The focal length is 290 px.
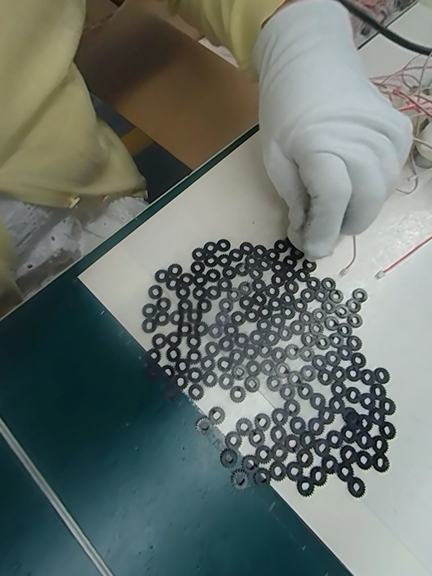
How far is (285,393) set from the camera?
19.7 centimetres

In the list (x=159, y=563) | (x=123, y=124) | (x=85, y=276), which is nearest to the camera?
(x=159, y=563)

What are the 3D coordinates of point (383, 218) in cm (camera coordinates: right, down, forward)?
(13.9, -5.8, 24.3)

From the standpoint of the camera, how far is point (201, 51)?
369 mm

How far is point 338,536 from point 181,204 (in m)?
0.245

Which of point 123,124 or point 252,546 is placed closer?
point 252,546

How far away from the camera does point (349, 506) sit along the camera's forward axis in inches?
7.04

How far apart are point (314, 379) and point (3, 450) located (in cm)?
20.4

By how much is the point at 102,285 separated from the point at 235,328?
4.04 inches

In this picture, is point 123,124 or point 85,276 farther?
point 123,124

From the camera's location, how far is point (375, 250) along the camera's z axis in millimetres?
234

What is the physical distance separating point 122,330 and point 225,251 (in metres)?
0.095

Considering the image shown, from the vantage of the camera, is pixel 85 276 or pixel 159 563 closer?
pixel 159 563

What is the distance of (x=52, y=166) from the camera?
0.224m

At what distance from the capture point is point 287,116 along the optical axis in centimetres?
18.2

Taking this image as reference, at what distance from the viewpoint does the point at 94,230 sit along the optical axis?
0.363 metres

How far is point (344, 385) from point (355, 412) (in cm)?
1.8

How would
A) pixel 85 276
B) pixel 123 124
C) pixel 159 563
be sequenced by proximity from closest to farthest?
pixel 159 563 < pixel 85 276 < pixel 123 124

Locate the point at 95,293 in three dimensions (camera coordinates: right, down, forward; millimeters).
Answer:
(-88, 4, 214)

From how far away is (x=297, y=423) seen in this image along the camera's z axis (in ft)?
0.627

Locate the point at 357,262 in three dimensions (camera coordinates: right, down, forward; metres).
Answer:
(0.111, -0.020, 0.229)

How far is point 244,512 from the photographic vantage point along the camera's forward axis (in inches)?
6.92

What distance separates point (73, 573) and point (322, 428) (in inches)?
6.55
